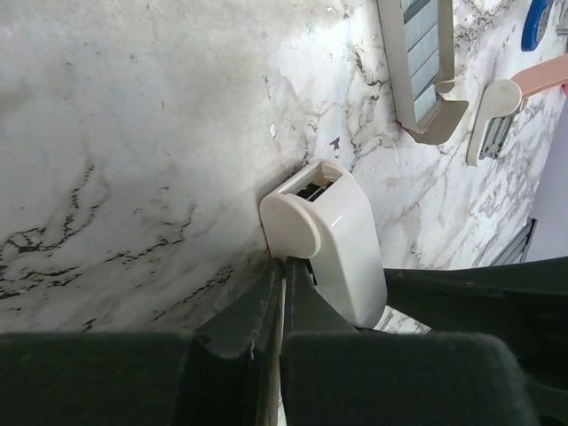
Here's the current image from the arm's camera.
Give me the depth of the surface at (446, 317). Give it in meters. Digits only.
0.149
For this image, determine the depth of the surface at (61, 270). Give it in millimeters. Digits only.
94
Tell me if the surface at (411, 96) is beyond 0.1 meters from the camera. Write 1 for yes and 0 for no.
1
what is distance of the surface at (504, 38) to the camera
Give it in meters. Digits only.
0.275
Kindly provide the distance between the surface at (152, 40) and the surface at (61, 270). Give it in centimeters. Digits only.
5.9
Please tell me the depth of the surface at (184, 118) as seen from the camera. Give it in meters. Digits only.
0.105
